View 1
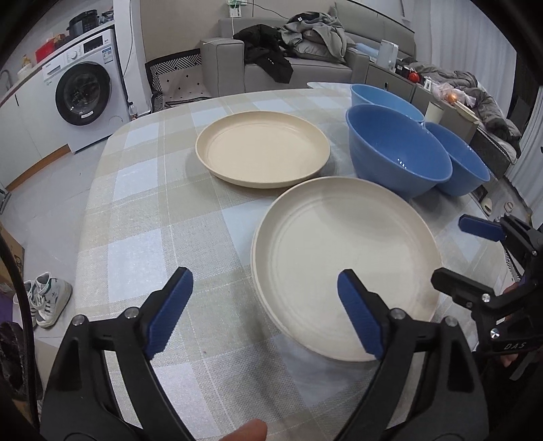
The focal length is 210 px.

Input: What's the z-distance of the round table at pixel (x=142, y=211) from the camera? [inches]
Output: Approximately 10.8 in.
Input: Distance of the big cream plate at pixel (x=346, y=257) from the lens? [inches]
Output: It's roughly 9.1 in from the lens.
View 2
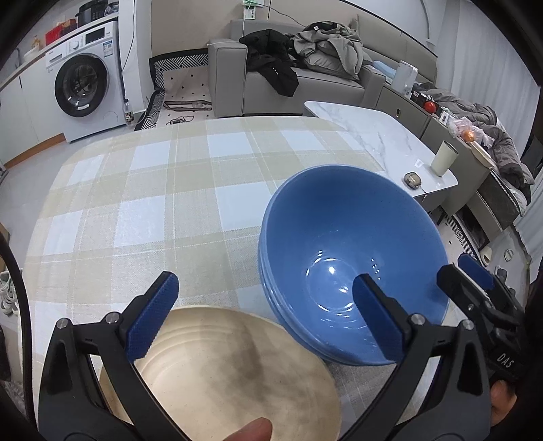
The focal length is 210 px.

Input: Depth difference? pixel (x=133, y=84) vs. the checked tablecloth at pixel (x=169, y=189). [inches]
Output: Roughly 35.8 in farther from the camera.
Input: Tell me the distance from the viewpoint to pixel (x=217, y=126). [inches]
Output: Depth: 19.1 in.
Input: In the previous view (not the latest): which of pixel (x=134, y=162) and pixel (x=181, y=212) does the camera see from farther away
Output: Looks like pixel (x=134, y=162).
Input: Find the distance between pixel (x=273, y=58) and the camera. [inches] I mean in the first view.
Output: Depth: 54.3 in.
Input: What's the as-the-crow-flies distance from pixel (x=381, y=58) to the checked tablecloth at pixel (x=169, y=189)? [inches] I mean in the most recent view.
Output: About 122.0 in, straight-line.
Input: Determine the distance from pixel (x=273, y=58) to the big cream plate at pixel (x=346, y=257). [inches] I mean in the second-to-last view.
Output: Estimated: 69.3 in.
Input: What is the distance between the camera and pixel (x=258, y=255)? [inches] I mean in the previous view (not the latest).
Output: Around 8.2 in.
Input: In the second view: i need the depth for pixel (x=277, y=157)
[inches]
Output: Close to 16.6 in.
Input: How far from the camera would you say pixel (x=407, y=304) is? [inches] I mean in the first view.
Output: I'd say 7.2 in.
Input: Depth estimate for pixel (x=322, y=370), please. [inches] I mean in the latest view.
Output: It's about 6.5 in away.
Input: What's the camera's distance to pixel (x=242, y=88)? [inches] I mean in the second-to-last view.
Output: I'd estimate 59.8 in.
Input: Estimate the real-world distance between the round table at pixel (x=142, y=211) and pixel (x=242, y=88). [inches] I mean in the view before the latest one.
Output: approx 64.0 in
